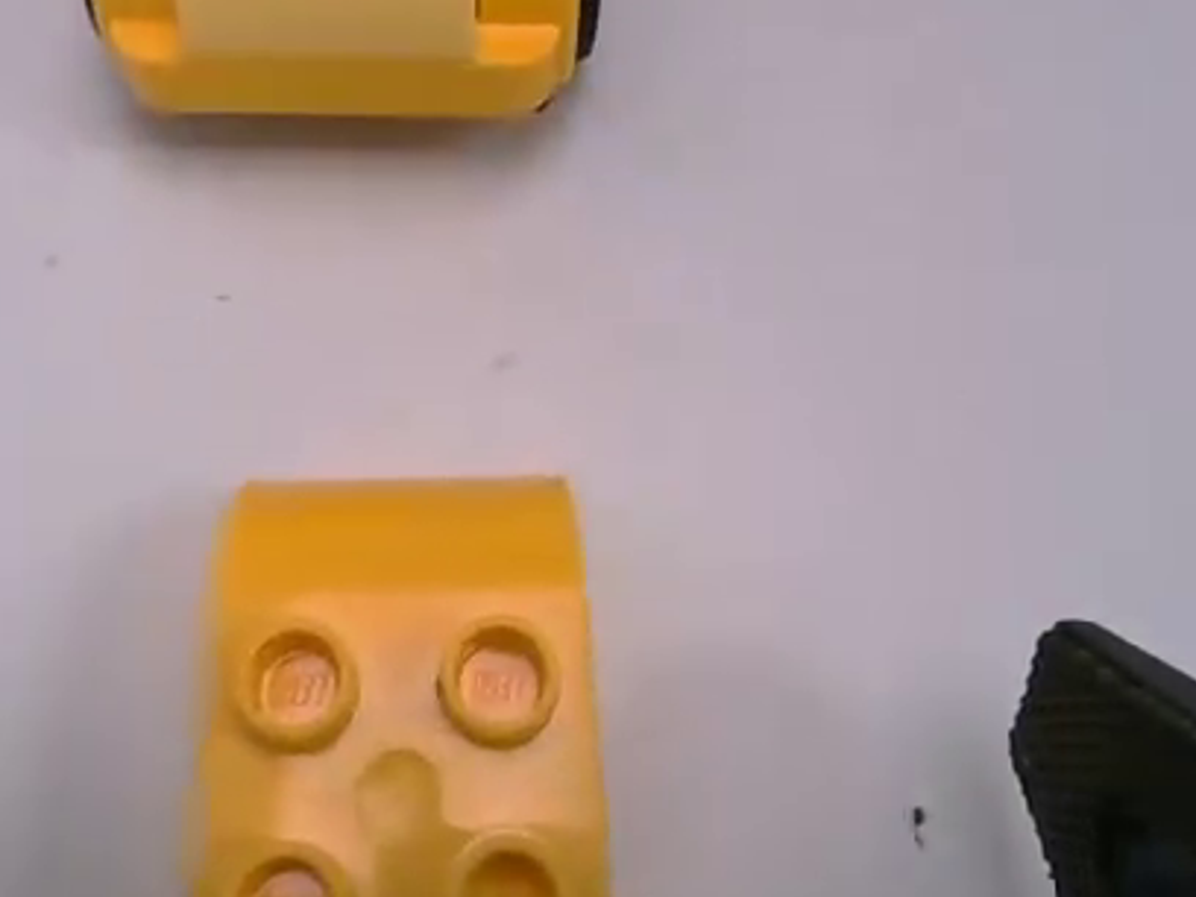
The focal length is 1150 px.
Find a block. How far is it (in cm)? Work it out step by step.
Position in the image: (403, 769)
Endpoints: (203, 725), (599, 725)
Span in pixels = 599 - 203 = 396 px
Actual span ≈ 3.1 cm
Depth = focal length * actual span / span in pixels = 1150 * 3.1 / 396 = 9.0 cm
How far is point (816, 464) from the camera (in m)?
0.125
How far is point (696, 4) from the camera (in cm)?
16.0
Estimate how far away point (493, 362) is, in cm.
13.1
